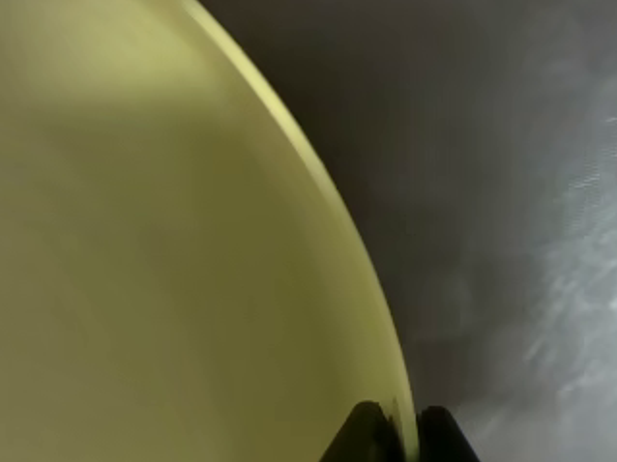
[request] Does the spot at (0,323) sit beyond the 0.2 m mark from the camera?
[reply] No.
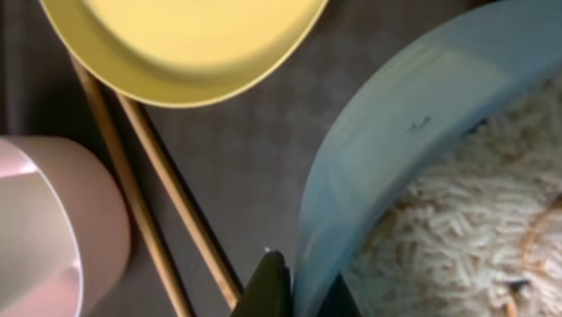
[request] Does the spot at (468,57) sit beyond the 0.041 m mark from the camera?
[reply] Yes.
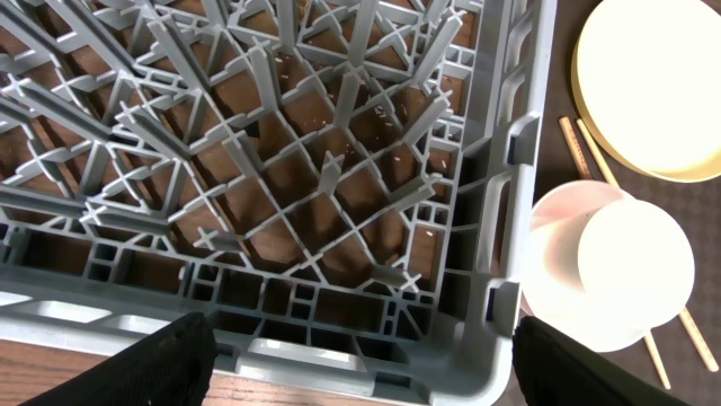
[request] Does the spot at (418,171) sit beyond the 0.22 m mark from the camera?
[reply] Yes.
